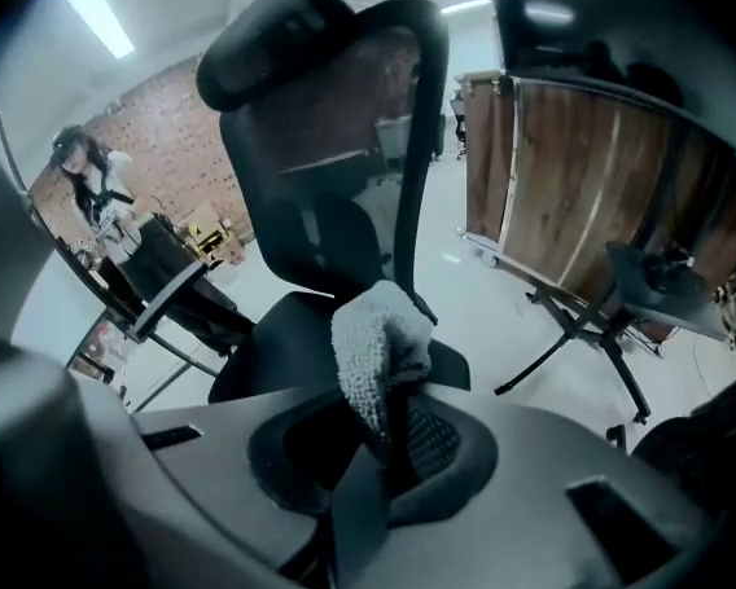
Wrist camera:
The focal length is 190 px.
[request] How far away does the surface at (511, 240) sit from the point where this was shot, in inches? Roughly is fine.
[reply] Approximately 33 in.
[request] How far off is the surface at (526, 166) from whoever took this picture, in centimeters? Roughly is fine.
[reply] 56 cm or so.
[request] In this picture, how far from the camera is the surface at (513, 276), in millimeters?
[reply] Looks like 1006 mm.
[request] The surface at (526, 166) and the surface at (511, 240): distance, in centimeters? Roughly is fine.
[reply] I get 38 cm.
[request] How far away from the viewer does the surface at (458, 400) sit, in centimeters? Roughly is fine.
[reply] Its depth is about 7 cm.
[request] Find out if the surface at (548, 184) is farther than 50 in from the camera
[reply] nope
